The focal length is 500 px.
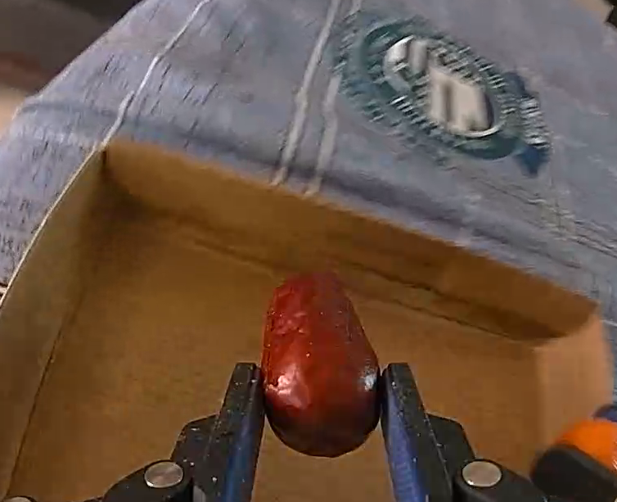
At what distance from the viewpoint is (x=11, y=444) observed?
4.74 inches

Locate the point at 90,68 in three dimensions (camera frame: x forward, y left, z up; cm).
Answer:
(20.9, 10.2, 8.5)

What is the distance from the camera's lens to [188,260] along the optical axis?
0.175m

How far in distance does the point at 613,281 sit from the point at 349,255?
18.3cm

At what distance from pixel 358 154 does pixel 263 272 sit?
81mm

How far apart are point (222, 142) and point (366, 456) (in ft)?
0.439

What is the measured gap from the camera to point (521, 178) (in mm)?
275

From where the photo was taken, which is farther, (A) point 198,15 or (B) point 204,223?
(A) point 198,15

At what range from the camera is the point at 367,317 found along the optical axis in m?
0.188

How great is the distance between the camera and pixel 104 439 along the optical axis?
0.448ft

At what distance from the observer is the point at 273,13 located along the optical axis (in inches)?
10.66

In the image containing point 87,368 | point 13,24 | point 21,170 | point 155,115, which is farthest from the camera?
point 13,24

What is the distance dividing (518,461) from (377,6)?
0.294 meters

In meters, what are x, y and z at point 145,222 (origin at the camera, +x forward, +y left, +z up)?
(0.172, 0.058, 0.010)

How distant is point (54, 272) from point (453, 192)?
0.607 feet

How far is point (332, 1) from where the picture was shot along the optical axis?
0.992ft

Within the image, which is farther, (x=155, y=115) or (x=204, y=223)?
(x=155, y=115)

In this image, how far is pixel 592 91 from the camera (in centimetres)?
37.9

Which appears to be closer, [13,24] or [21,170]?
[21,170]

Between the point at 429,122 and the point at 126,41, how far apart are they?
0.169 metres

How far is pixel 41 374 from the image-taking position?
0.136 metres

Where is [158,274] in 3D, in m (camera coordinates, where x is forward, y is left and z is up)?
(0.170, 0.052, -0.008)

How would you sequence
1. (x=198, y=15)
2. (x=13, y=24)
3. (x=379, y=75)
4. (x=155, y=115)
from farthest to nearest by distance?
(x=13, y=24)
(x=379, y=75)
(x=198, y=15)
(x=155, y=115)
